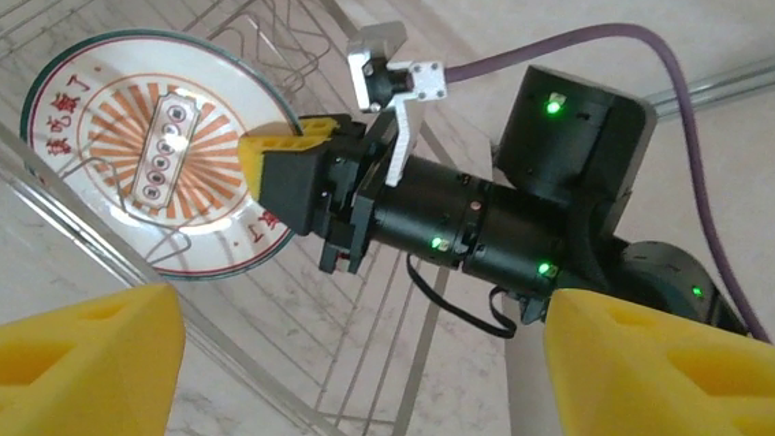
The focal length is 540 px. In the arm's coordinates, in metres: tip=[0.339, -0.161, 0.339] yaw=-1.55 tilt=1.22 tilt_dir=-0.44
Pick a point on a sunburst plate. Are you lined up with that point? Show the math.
Sunburst plate: pixel (149, 152)
Where the gripper would land if it went straight down: left of the picture
Gap right in the picture ≈ 0.066 m
Gap up in the picture ≈ 0.136 m
Picture right, in the arm's axes = (cos(yaw), sin(yaw)) = (cos(-1.55), sin(-1.55)) = (0.021, -1.000)
Picture up, in the arm's axes = (-sin(yaw), cos(yaw)) = (1.000, 0.021)
Move = gap right * picture right + gap up * picture up = 0.066 * (0.021, -1.000) + 0.136 * (1.000, 0.021) = (0.137, -0.063) m
Goal = tip + move = (0.339, -0.161) + (0.137, -0.063) = (0.476, -0.224) m
Distance to move = sqrt(0.137^2 + (-0.063)^2) = 0.151 m
Lined up (within 0.02 m)? 0.151 >= 0.02, so no
